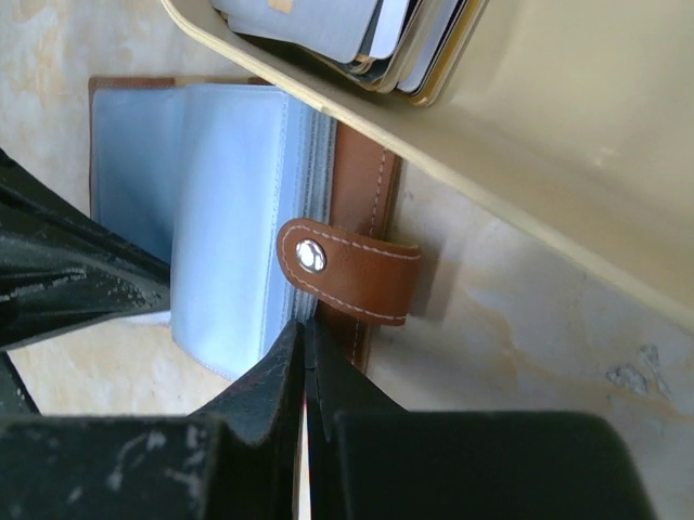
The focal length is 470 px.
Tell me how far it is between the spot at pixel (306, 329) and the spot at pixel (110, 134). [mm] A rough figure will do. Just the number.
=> 139
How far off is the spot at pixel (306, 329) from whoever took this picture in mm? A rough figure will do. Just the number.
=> 134
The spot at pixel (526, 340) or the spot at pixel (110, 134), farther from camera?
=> spot at pixel (110, 134)
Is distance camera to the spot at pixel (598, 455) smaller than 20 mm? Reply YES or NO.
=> NO
